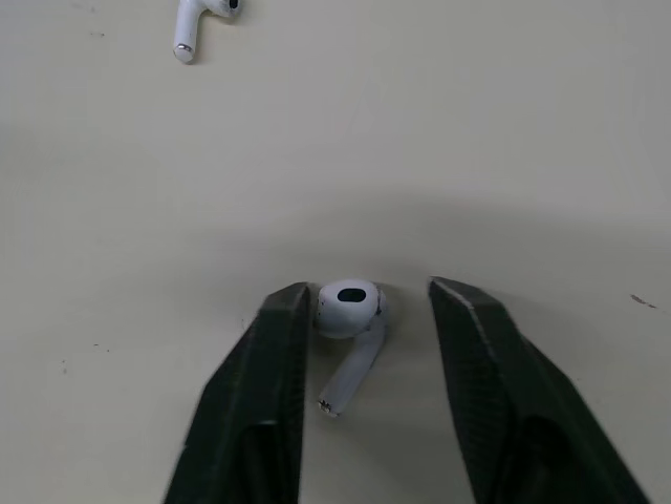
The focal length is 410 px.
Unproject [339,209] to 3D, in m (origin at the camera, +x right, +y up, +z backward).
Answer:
(0.000, 0.011, -0.106)

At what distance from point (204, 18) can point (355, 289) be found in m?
0.093

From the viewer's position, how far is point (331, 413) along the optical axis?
94mm

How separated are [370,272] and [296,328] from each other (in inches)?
1.26

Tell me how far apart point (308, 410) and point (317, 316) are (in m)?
0.022

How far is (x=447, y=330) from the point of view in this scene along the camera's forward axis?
8.4cm

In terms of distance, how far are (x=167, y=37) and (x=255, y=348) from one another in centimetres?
10.1

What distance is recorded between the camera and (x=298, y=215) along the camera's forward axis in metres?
0.106

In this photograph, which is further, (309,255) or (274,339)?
(309,255)

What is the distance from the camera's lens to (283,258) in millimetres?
105

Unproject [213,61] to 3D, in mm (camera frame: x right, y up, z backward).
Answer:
(-36, 56, -119)

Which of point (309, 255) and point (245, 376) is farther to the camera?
point (309, 255)

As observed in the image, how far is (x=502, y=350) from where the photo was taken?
67 millimetres

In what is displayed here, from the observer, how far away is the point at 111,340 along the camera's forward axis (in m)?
0.104

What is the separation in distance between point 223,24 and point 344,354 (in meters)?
0.101

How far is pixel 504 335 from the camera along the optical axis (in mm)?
69

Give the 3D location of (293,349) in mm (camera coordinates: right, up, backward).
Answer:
(-8, -17, -73)

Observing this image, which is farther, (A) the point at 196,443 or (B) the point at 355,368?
(B) the point at 355,368

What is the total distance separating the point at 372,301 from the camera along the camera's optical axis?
0.094m

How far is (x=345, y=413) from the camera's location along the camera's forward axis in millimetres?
95

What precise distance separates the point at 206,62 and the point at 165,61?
12 millimetres
